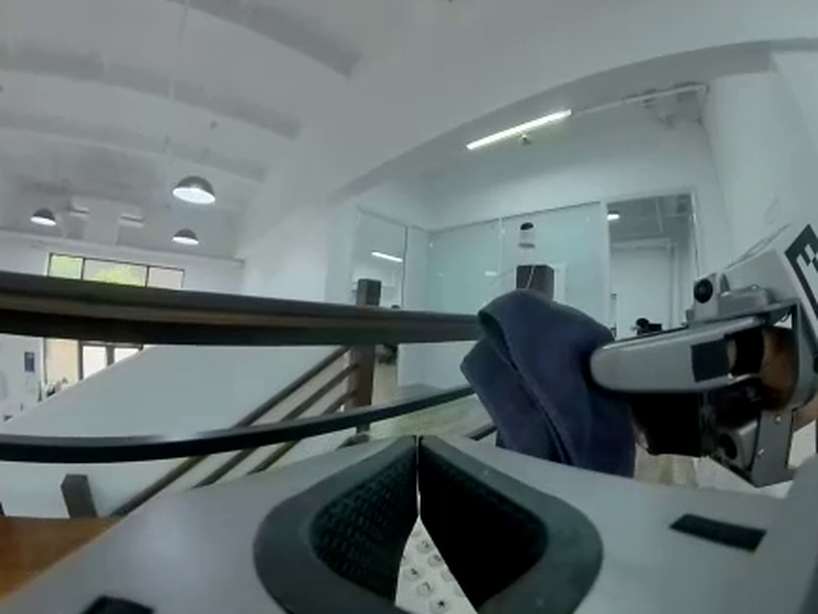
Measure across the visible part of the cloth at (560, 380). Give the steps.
Real span ≈ 9.0 cm
Endpoints: (465, 357), (614, 394)
Span in pixels = sqrt((614 - 465)^2 + (394 - 357)^2) = 154 px
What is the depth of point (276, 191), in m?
5.081
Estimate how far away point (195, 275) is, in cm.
609.0
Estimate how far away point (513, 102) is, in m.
1.624
